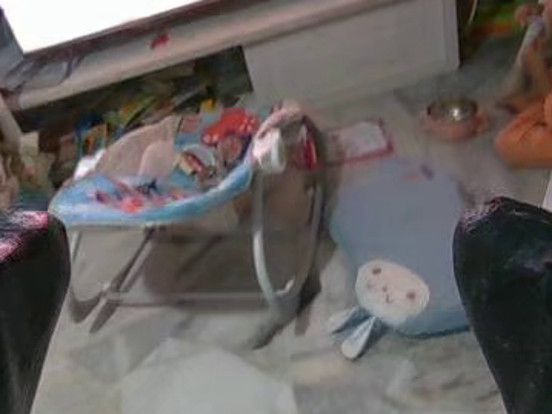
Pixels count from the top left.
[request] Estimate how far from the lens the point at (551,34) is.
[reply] roughly 4.3 ft
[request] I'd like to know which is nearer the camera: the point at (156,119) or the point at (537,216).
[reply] the point at (537,216)
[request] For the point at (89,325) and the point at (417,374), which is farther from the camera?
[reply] the point at (89,325)
